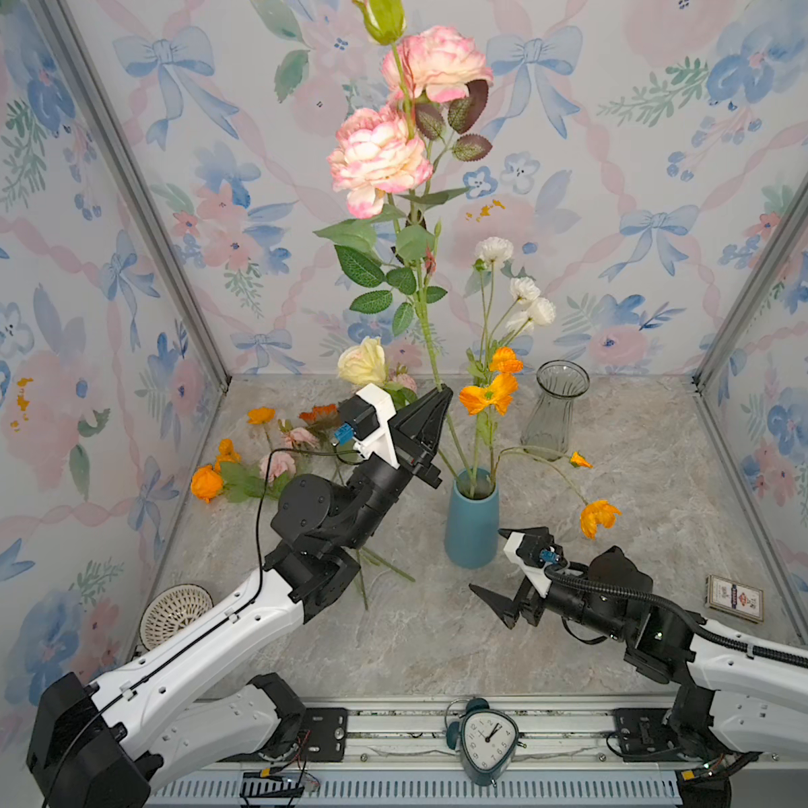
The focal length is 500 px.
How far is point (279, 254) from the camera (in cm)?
101.9
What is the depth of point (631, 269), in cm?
104.5
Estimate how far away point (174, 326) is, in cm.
106.9
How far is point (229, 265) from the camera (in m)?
1.033
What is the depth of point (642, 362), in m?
1.242
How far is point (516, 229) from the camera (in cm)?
98.4
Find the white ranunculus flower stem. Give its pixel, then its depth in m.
(524, 307), 0.769 m
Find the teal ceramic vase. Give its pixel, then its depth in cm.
(474, 502), 77.4 cm
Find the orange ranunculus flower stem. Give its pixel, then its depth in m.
(209, 481), 0.996 m
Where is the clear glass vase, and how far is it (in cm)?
(546, 432), 111.4 cm
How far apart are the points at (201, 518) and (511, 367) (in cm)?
71.6
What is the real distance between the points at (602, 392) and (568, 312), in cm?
22.0
